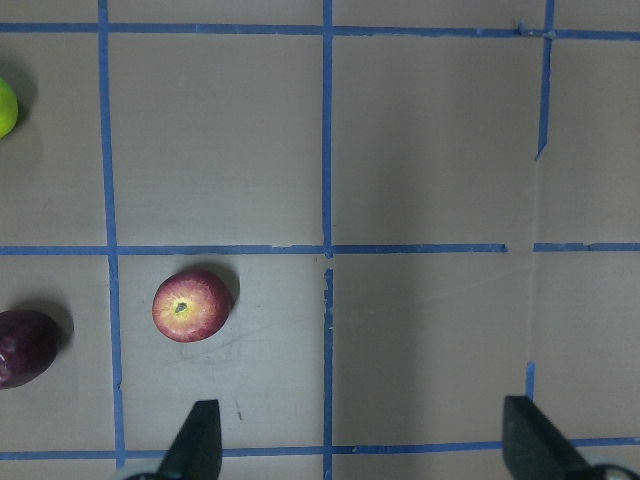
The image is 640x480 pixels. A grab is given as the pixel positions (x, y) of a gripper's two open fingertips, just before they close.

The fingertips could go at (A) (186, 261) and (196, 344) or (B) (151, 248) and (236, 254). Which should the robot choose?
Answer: A

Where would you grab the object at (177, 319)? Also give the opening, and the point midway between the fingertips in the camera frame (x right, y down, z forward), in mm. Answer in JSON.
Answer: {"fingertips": [[162, 273], [224, 332]], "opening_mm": 90, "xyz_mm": [-135, 64, 487]}

